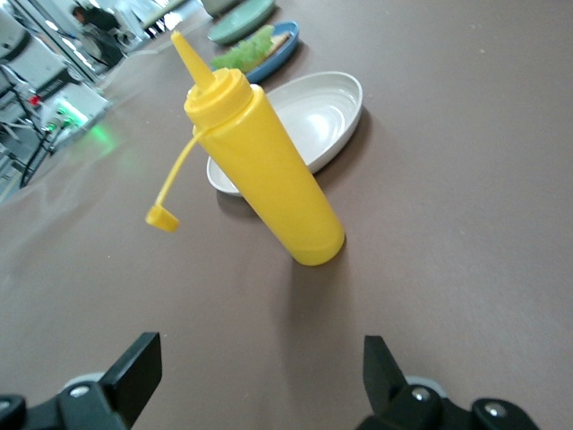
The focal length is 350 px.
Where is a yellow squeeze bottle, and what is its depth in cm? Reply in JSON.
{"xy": [239, 130], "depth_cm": 18.3}
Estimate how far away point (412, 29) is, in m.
0.44
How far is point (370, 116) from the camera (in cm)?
36.2
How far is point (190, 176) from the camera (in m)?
0.48
